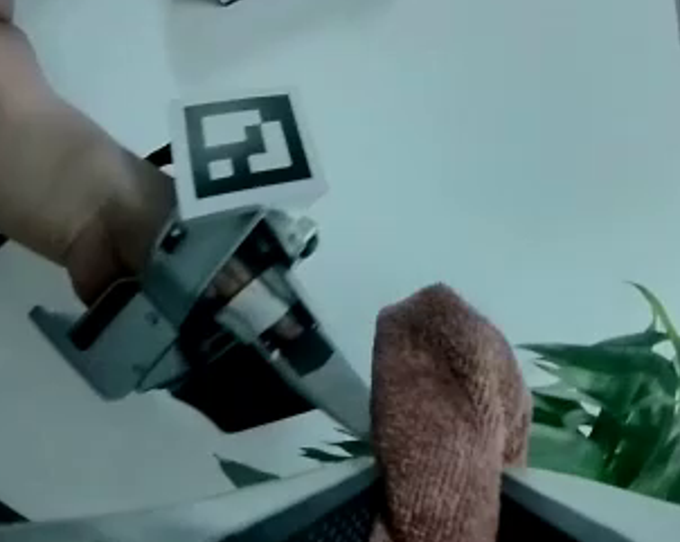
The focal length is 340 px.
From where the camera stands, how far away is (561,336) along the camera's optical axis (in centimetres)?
41.4

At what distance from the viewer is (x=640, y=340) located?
0.793 ft

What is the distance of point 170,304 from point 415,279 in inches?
10.72

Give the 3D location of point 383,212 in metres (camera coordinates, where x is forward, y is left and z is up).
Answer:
(0.336, -0.042, 0.059)

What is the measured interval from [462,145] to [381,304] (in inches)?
7.61

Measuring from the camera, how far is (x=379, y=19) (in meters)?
0.261

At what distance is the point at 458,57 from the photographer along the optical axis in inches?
10.61

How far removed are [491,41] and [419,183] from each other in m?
0.153

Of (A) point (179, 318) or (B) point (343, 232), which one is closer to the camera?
(A) point (179, 318)

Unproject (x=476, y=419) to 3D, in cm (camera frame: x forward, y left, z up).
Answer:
(7.4, -3.2, -3.7)

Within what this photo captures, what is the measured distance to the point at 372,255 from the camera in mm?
356

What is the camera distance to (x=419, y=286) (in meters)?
0.372

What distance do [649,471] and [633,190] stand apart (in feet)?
1.070

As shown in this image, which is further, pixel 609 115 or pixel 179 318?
pixel 609 115

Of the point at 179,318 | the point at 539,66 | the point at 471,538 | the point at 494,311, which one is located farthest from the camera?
the point at 494,311

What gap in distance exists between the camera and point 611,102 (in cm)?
26.9

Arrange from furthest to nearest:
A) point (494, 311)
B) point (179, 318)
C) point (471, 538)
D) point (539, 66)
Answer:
point (494, 311) > point (539, 66) > point (179, 318) > point (471, 538)

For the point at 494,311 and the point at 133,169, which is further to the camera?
the point at 494,311

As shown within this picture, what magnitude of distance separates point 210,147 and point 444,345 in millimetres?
125

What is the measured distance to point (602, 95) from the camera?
10.55 inches

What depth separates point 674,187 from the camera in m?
0.303

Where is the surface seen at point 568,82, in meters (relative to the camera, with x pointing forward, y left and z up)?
(0.267, -0.217, 0.199)

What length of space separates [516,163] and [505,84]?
8.0cm
